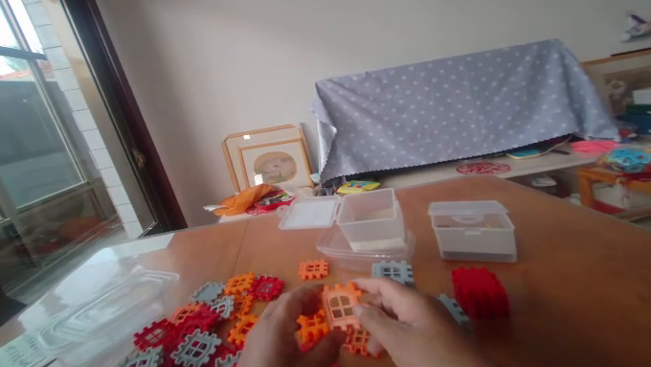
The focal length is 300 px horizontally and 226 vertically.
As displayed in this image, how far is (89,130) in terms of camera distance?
1488 millimetres

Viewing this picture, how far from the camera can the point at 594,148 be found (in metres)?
1.604

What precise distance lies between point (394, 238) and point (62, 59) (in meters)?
1.839

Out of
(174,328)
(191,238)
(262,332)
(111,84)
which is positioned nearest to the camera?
(262,332)

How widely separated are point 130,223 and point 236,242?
4.392 feet

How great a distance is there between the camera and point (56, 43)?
1.247 metres

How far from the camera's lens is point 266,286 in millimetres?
615

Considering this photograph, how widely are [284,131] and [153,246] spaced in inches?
41.13

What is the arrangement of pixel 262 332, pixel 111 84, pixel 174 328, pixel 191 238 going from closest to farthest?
pixel 262 332 → pixel 174 328 → pixel 191 238 → pixel 111 84

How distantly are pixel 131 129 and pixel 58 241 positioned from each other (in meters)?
1.083

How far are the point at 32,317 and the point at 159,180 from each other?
1.048 metres

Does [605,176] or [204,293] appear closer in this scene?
[204,293]

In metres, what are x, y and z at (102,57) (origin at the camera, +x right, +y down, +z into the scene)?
(-1.066, -0.781, 1.240)

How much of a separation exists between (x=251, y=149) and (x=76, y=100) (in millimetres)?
967

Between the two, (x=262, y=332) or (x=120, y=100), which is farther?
(x=120, y=100)

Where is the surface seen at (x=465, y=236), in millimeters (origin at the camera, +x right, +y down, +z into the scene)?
(230, 109, 570)

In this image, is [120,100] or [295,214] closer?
[295,214]

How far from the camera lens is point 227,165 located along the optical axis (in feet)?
6.004

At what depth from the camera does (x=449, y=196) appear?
877 millimetres

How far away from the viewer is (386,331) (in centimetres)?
31.9

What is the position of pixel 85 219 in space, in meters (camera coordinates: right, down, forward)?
(-1.501, 0.287, 1.903)

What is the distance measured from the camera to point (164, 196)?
66.03 inches

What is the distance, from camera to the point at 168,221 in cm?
171.9
